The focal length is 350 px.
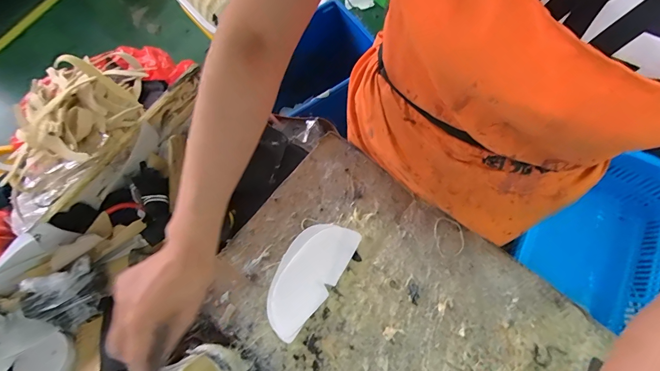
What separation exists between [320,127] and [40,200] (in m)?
0.488

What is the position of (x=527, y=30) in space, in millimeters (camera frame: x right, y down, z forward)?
(97, -76, 172)

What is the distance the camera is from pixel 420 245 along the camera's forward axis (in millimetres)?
507

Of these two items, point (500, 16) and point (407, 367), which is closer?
point (500, 16)

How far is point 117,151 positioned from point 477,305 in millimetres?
555

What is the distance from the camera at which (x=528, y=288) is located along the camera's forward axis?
486 mm

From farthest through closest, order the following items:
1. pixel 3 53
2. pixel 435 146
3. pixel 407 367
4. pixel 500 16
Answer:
pixel 3 53 → pixel 407 367 → pixel 435 146 → pixel 500 16

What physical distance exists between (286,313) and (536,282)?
1.144 ft

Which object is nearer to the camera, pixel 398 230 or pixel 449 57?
pixel 449 57

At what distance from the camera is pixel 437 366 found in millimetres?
456

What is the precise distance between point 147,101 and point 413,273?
1.780ft

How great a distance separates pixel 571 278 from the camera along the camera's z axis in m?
1.109

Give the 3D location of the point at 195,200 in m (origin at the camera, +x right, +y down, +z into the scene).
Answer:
(-0.128, 0.014, 0.334)

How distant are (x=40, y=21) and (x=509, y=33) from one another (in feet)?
7.296

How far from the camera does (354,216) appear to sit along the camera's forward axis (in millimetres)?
521

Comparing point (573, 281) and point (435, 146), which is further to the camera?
point (573, 281)

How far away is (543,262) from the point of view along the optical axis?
116.6cm

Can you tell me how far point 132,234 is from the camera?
0.529 metres

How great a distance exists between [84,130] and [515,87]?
1.855ft

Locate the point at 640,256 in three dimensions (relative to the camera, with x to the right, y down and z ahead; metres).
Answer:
(0.941, 0.215, 1.059)

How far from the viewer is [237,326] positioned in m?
0.473

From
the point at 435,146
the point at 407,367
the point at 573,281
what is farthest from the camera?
the point at 573,281

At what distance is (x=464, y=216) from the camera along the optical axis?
44.6cm
